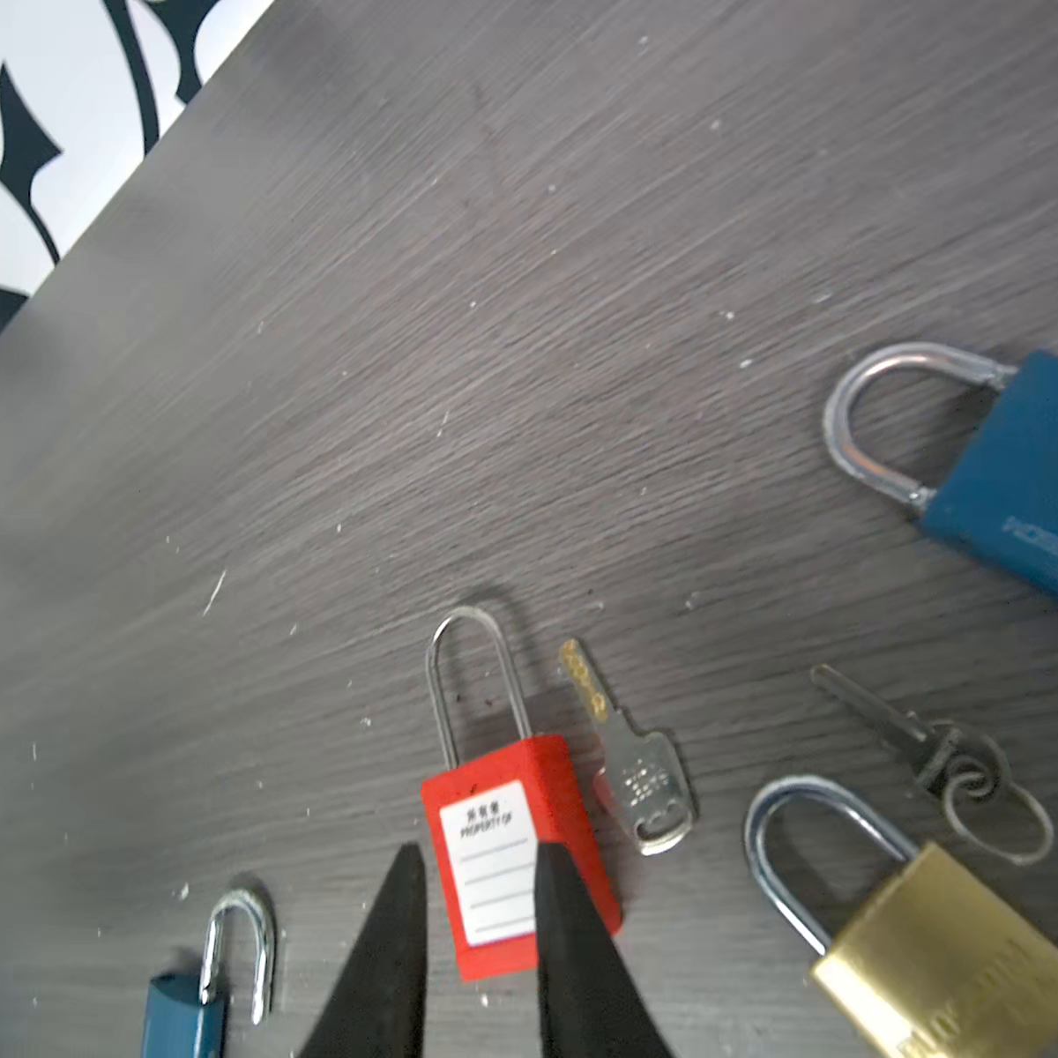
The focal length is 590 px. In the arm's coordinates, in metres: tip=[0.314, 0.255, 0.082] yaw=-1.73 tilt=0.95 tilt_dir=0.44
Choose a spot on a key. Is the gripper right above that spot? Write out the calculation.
Key: at (641, 787)
Spot straight below the gripper: (646, 814)
Error right in the picture: about -0.001 m
Error up in the picture: about 0.005 m
Picture right, in the arm's axes = (cos(yaw), sin(yaw)) = (cos(-1.73), sin(-1.73)) = (-0.159, -0.987)
Picture up, in the arm's axes = (-sin(yaw), cos(yaw)) = (0.987, -0.159)
Move = error right * picture right + error up * picture up = -0.001 * (-0.159, -0.987) + 0.005 * (0.987, -0.159) = (0.005, 0.000) m
New position = tip + move = (0.314, 0.255) + (0.005, 0.000) = (0.319, 0.255) m
Length of the move = sqrt(0.005^2 + 0.000^2) = 0.005 m
Lined up (within 0.02 m)? 0.005 < 0.02, so yes
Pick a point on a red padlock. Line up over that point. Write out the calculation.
Red padlock: at (506, 802)
Spot straight below the gripper: (646, 814)
Error right in the picture: about -0.028 m
Error up in the picture: about 0.002 m
Picture right, in the arm's axes = (cos(yaw), sin(yaw)) = (cos(-1.73), sin(-1.73)) = (-0.159, -0.987)
Picture up, in the arm's axes = (-sin(yaw), cos(yaw)) = (0.987, -0.159)
Move = error right * picture right + error up * picture up = -0.028 * (-0.159, -0.987) + 0.002 * (0.987, -0.159) = (0.006, 0.027) m
New position = tip + move = (0.314, 0.255) + (0.006, 0.027) = (0.320, 0.282) m
Length of the move = sqrt(0.006^2 + 0.027^2) = 0.028 m
Lined up before moving (within 0.02 m)? 0.028 >= 0.02, so no
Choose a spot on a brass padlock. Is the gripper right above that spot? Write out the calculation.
Brass padlock: at (941, 972)
Spot straight below the gripper: (646, 814)
Error right in the picture: about 0.056 m
Error up in the picture: about -0.019 m
Picture right, in the arm's axes = (cos(yaw), sin(yaw)) = (cos(-1.73), sin(-1.73)) = (-0.159, -0.987)
Picture up, in the arm's axes = (-sin(yaw), cos(yaw)) = (0.987, -0.159)
Move = error right * picture right + error up * picture up = 0.056 * (-0.159, -0.987) + (-0.019) * (0.987, -0.159) = (-0.028, -0.052) m
New position = tip + move = (0.314, 0.255) + (-0.028, -0.052) = (0.286, 0.203) m
Length of the move = sqrt((-0.028)^2 + (-0.052)^2) = 0.059 m
Lined up (within 0.02 m)? 0.059 >= 0.02, so no
